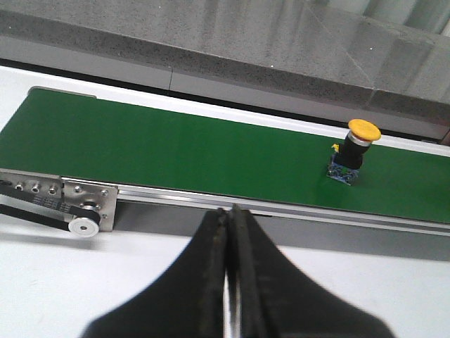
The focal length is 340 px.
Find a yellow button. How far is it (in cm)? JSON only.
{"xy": [363, 129], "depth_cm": 40.8}
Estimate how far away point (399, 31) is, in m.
1.125
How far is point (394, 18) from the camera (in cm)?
125.5
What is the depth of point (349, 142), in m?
0.412
